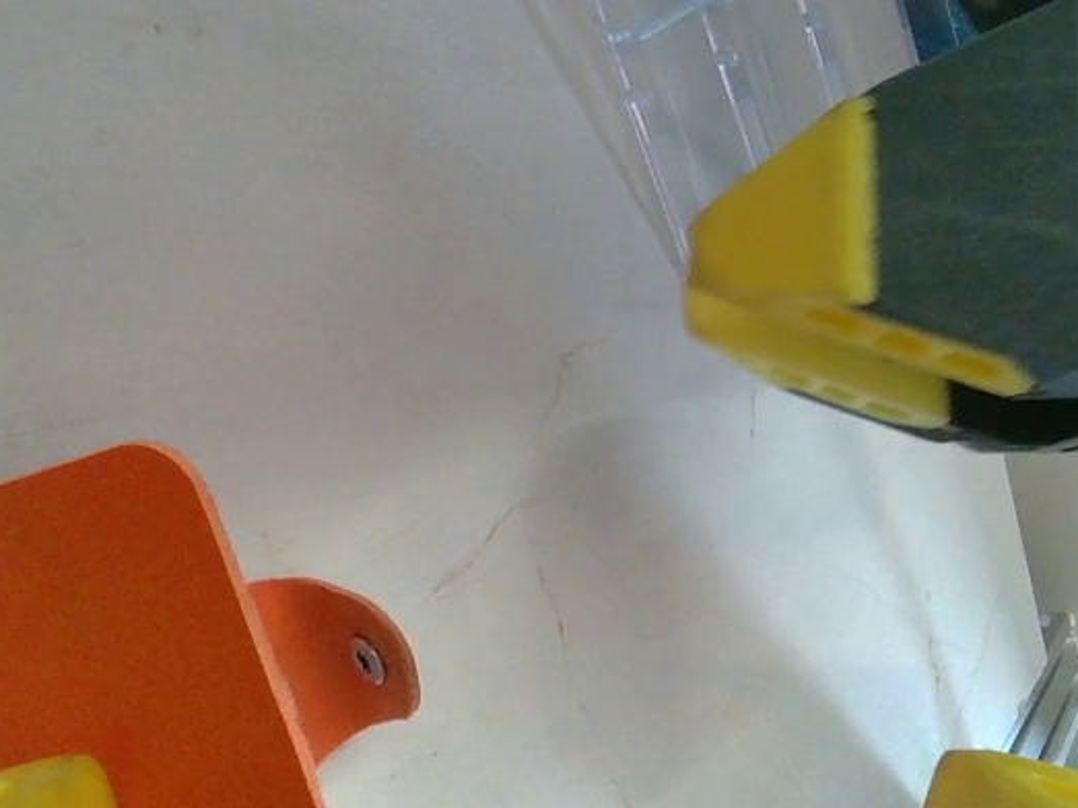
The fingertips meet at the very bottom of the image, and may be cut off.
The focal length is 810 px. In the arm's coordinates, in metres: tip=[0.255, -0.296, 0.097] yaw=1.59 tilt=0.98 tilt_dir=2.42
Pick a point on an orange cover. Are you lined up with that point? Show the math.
Orange cover: at (50, 640)
Spot straight below the gripper: (209, 749)
Offset right in the image ~ -0.041 m
Offset up in the image ~ 0.018 m
Image right, in the arm's axes = (cos(yaw), sin(yaw)) = (cos(1.59), sin(1.59)) = (-0.019, 1.000)
Image up, in the arm's axes = (-sin(yaw), cos(yaw)) = (-1.000, -0.019)
Move = offset right * image right + offset up * image up = -0.041 * (-0.019, 1.000) + 0.018 * (-1.000, -0.019) = (-0.017, -0.041) m
New position = tip + move = (0.255, -0.296) + (-0.017, -0.041) = (0.238, -0.337) m
Length of the move = sqrt((-0.017)**2 + (-0.041)**2) = 0.044 m
Lined up (within 0.02 m)? 0.044 >= 0.02, so no
